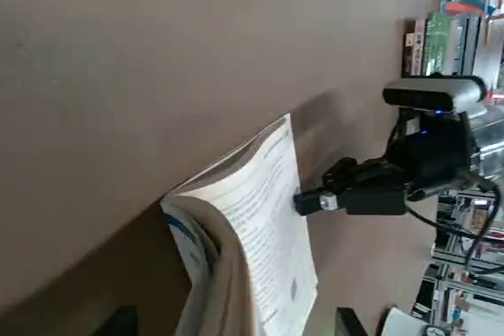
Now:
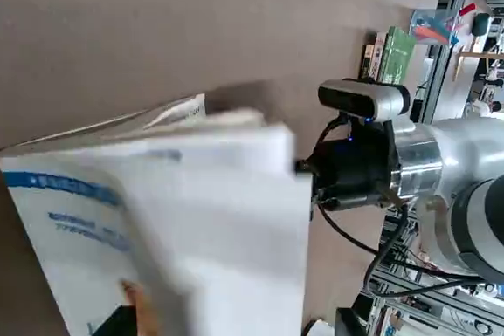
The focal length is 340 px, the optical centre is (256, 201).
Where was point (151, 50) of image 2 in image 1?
[251, 87]
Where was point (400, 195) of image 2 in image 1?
[484, 176]
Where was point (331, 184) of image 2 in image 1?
[415, 177]
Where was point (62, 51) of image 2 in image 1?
[196, 105]
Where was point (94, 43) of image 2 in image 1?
[215, 92]
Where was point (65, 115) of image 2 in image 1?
[202, 155]
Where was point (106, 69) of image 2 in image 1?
[223, 111]
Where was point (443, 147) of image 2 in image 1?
out of view
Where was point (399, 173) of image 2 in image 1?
[478, 155]
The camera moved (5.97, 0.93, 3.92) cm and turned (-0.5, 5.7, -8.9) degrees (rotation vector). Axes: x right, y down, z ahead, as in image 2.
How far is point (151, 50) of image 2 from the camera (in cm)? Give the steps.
Same point in image 1: (251, 87)
Lens distortion: small
With the camera's turn undone = (251, 87) rotated by (0.5, -5.7, 8.9) degrees = (235, 81)
Parallax in x = 235 - 151 = 84 px
Pixels from centre = 235 - 256 = -21 px
Depth = (focal length × move right - pixels from centre × move ahead) / parallax = (340 × 5.97 - (-21) × 3.92) / 84 = (2029.8 - (-82.32)) / 84 = 2112.12 / 84 = 25.1 cm
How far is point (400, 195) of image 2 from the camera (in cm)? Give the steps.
Same point in image 1: (484, 176)
Lens distortion: small
With the camera's turn undone = (484, 176) rotated by (0.5, -5.7, 8.9) degrees = (439, 206)
Parallax in x = 439 - 400 = 39 px
Pixels from centre = 439 - 256 = 183 px
Depth = (focal length × move right - pixels from centre × move ahead) / parallax = (340 × 5.97 - 183 × 3.92) / 39 = (2029.8 - 717.36) / 39 = 1312.44 / 39 = 33.7 cm
